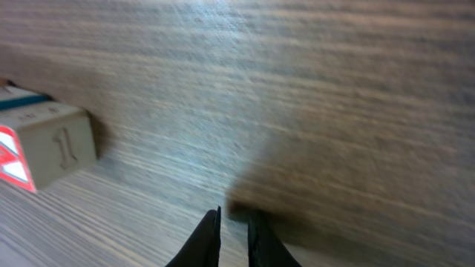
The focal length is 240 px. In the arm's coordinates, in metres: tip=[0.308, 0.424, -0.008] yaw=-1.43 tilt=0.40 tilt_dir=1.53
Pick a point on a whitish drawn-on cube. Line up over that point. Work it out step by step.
Whitish drawn-on cube: at (47, 143)
Going straight down, the gripper lands at: (239, 213)
Gap right in the image ≈ -0.079 m
Gap up in the image ≈ 0.026 m
Image right, in the arm's axes = (cos(yaw), sin(yaw)) = (cos(-1.43), sin(-1.43)) = (0.140, -0.990)
Image up, in the arm's axes = (-sin(yaw), cos(yaw)) = (0.990, 0.140)
Move = gap right × image right + gap up × image up = -0.079 × (0.140, -0.990) + 0.026 × (0.990, 0.140) = (0.015, 0.082) m
Goal = tip + move = (0.308, 0.424) + (0.015, 0.082) = (0.323, 0.506) m
Length of the move = √(0.015² + 0.082²) = 0.083 m
Lined up before the move (within 0.02 m)? 0.083 ≥ 0.02, so no
